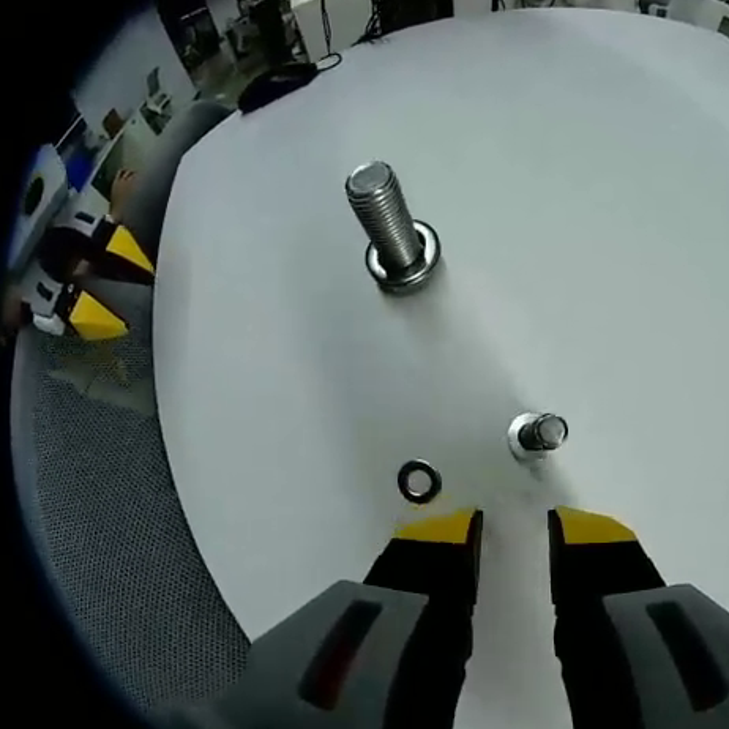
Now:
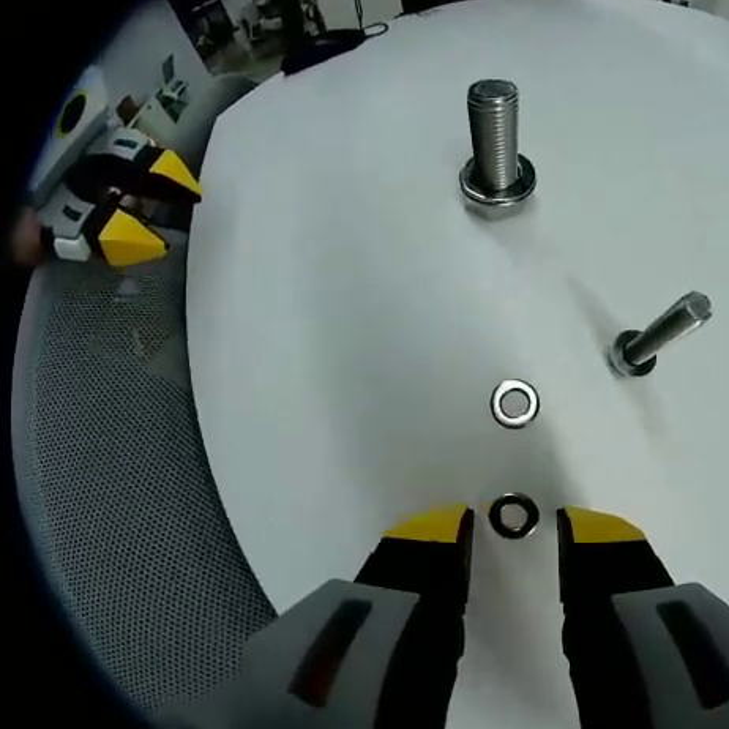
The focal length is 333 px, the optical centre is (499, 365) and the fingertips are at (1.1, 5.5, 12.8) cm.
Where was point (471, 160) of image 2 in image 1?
[370, 243]
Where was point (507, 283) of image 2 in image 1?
[418, 358]
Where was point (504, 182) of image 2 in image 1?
[406, 259]
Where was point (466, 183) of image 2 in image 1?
[371, 263]
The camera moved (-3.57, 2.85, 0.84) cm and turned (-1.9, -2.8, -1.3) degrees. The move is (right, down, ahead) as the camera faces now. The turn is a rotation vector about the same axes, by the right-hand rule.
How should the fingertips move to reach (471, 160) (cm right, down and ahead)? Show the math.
Same point in image 1: (370, 243)
Lens distortion: too large to triangulate
Estimated depth ≈ 13.9 cm
Right of the camera ≈ -1.4 cm
Down from the camera ≈ -10.0 cm
Offset = (right, down, depth) - fingertips = (-1.4, -10.0, 13.9) - (1.1, 5.5, 12.8) = (-2.5, -15.5, 1.1) cm
Would the fingertips close on that exact spot? no
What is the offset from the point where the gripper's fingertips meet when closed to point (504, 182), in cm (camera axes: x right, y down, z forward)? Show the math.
Same point in image 1: (406, 259)
Lens distortion: too large to triangulate
Estimated depth ≈ 13.3 cm
Right of the camera ≈ 0.2 cm
Down from the camera ≈ -8.2 cm
Offset = (right, down, depth) - fingertips = (0.2, -8.2, 13.3) - (1.1, 5.5, 12.8) = (-0.9, -13.7, 0.5) cm
Would the fingertips close on that exact spot? no
